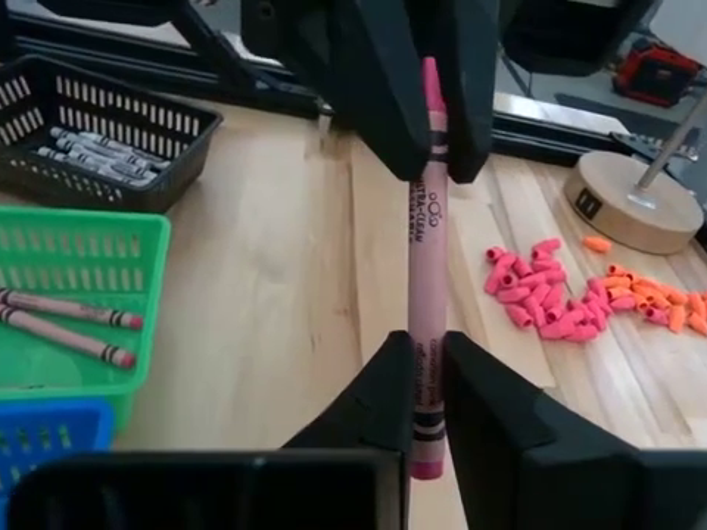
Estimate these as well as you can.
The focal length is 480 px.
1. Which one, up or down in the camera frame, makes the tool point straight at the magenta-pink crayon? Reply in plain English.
In the gripper's camera frame, the direction toward the magenta-pink crayon is up.
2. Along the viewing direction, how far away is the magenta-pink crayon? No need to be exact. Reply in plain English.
As far as I can tell, the magenta-pink crayon is 11 centimeters from the camera.
